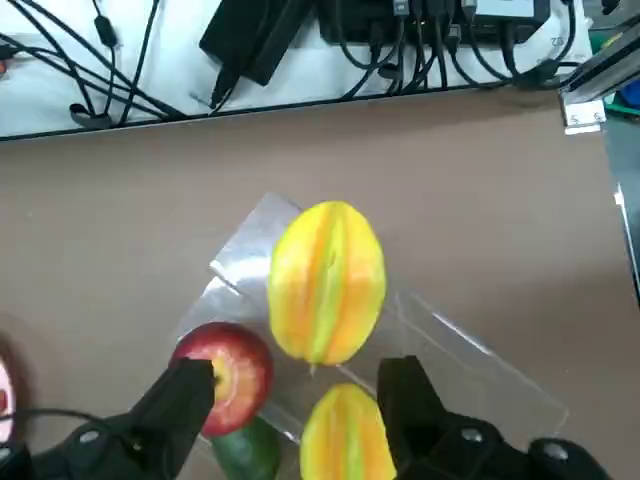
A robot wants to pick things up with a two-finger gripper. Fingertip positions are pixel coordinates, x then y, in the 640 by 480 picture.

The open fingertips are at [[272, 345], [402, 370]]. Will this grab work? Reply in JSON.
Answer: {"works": false, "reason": "slips"}

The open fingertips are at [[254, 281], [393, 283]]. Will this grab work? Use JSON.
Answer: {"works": true}

